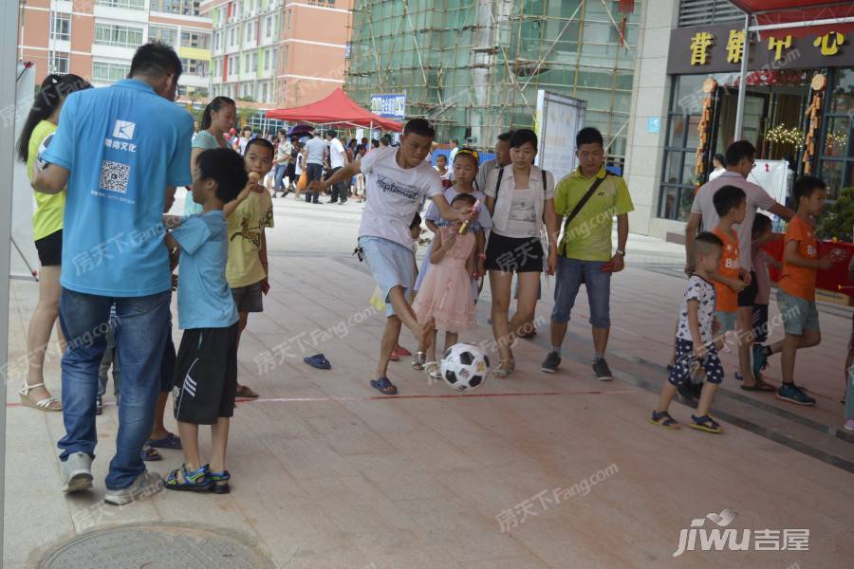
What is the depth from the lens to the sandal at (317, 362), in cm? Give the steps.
Edge pixels: (303, 361), (329, 361)
Actual size across the view ≈ 18.5 cm
Apparent size = 329 - 303 = 26 px
Focal length ≈ 940 px
Distance = focal length × actual size / apparent size = 940 × 18.5 / 26 = 668.8 cm
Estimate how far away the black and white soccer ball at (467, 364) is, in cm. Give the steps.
Edge pixels: (439, 367), (489, 367)
Actual size across the view ≈ 28.3 cm
Apparent size = 489 - 439 = 50 px
Distance = focal length × actual size / apparent size = 940 × 28.3 / 50 = 532.0 cm
